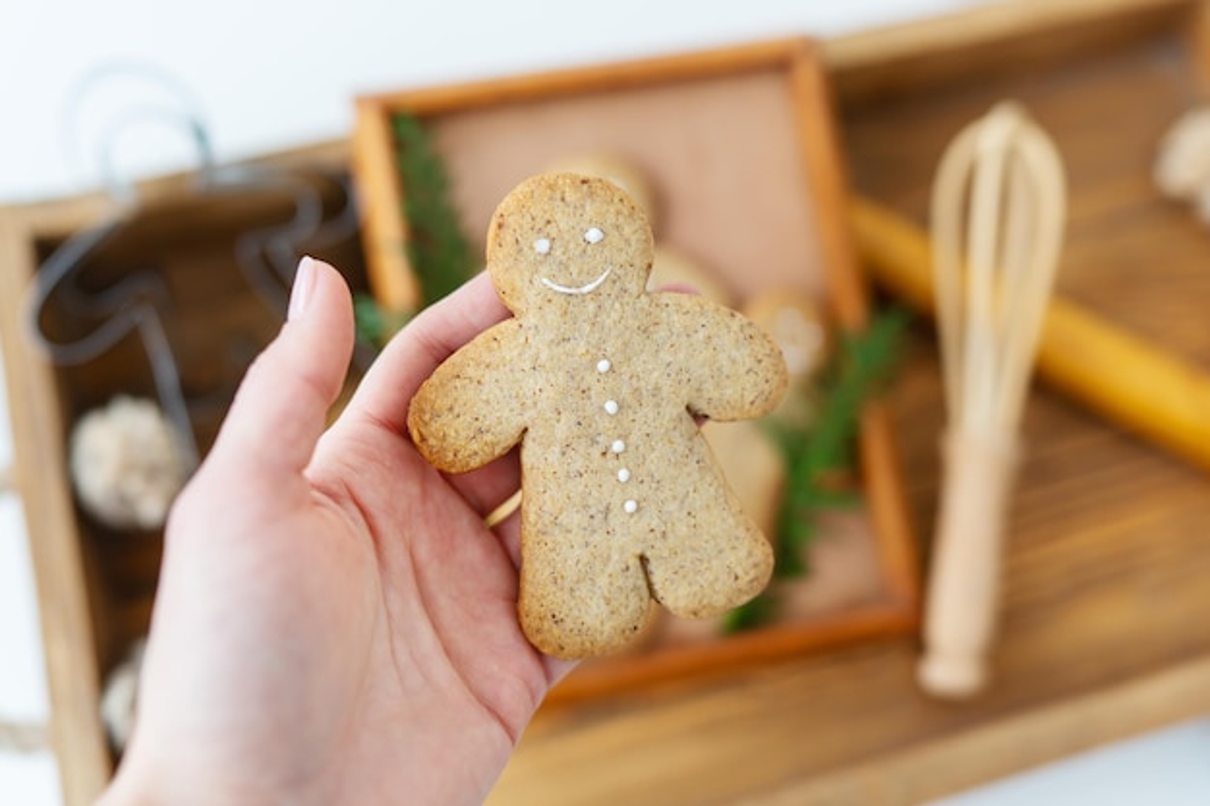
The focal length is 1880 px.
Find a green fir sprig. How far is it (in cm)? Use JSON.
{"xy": [822, 453], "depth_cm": 64.8}
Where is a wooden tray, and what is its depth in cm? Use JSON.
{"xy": [714, 215], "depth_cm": 67.2}
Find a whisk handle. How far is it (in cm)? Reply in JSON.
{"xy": [967, 565], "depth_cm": 65.0}
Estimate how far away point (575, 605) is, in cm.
51.0
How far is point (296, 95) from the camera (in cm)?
73.6
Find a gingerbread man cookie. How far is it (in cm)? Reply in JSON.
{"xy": [605, 418], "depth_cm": 50.6}
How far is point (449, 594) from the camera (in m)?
0.526
